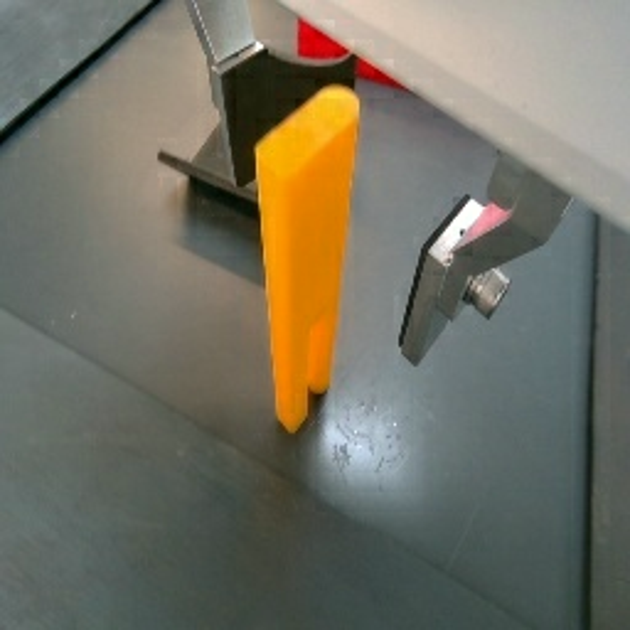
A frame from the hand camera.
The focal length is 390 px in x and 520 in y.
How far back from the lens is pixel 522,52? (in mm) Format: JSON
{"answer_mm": 63}
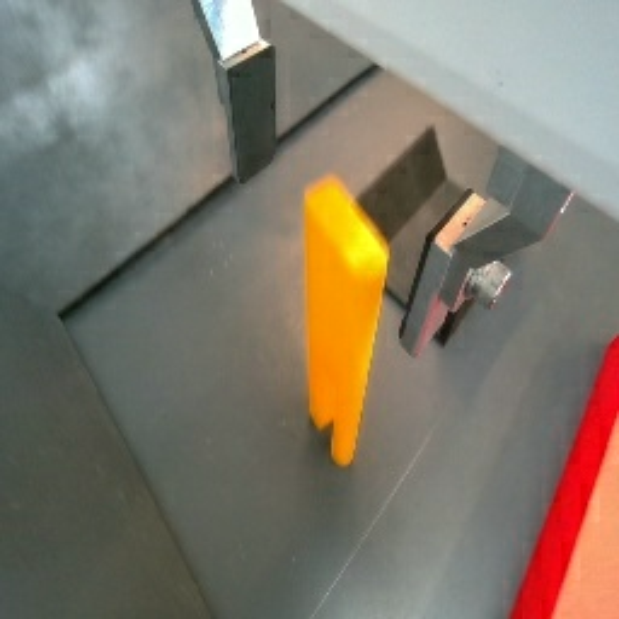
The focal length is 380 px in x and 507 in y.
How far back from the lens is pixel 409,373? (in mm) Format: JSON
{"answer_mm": 281}
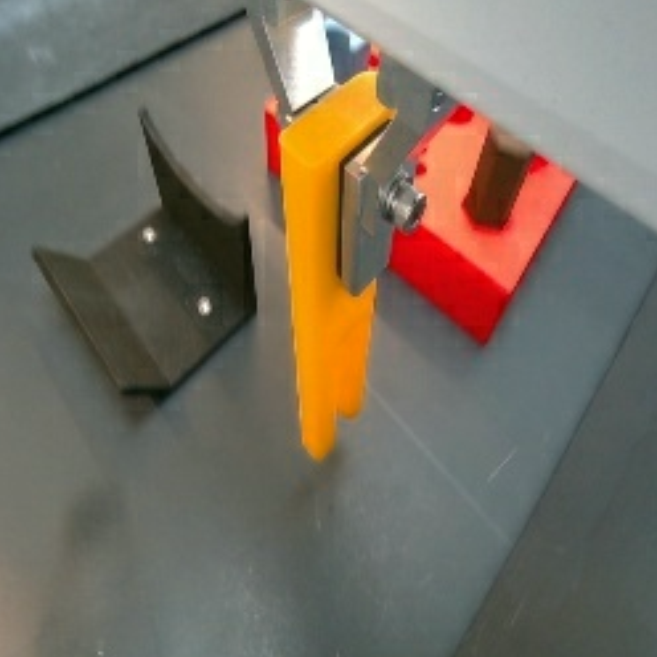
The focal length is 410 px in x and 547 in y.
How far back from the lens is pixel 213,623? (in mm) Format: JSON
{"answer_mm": 225}
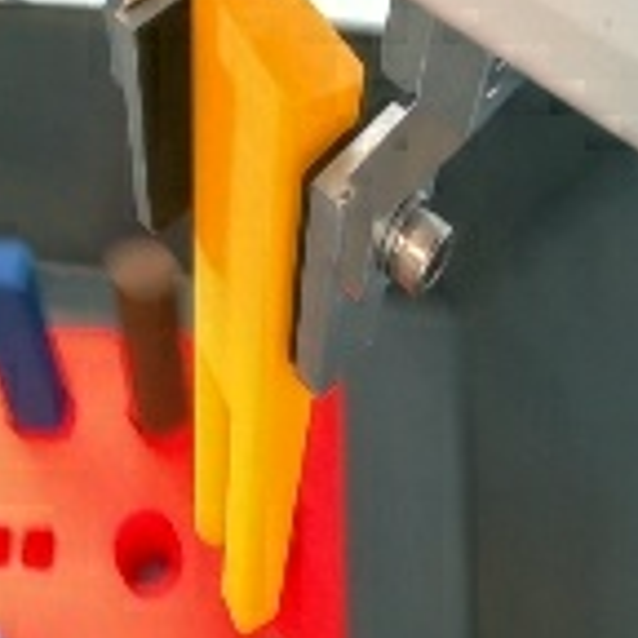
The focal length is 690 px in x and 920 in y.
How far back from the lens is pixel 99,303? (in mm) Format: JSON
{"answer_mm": 515}
